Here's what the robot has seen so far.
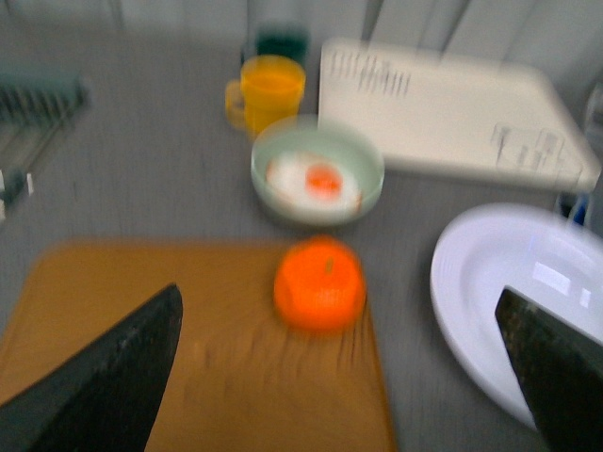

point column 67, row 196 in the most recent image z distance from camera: 15.4 inches
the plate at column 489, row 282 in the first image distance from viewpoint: 14.9 inches
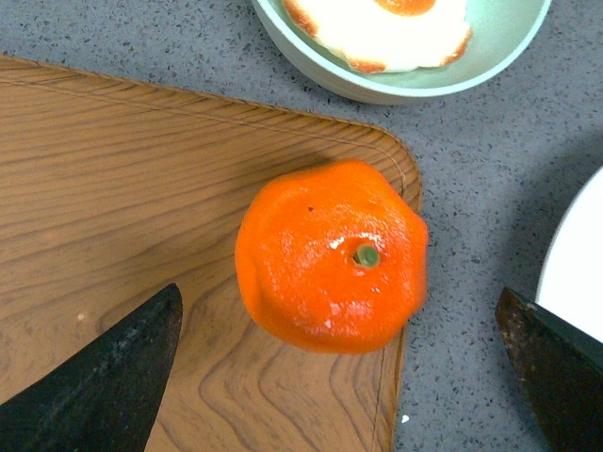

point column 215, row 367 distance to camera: 6.7 inches
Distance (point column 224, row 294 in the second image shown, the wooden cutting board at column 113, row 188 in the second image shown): 2.7 inches
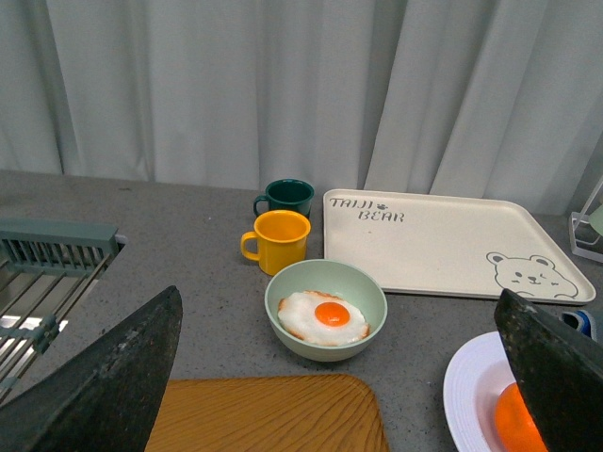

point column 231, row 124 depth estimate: 26.4 inches
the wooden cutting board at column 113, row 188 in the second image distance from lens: 6.5 inches
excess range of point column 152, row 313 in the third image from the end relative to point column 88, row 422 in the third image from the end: 0.8 inches
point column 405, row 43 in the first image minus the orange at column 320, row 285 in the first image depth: 13.3 inches
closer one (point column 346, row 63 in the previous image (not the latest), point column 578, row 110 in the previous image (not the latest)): point column 346, row 63 in the previous image (not the latest)
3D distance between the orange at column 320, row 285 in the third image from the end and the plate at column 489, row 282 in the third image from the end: 7.8 inches
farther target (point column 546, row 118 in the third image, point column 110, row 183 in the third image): point column 110, row 183 in the third image
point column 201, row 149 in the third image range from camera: 27.7 inches
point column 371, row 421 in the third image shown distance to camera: 13.8 inches
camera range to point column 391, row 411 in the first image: 11.7 inches
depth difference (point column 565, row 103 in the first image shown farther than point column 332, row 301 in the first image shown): 13.7 inches
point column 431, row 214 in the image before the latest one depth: 8.0 inches
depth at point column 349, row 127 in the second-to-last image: 7.3 inches
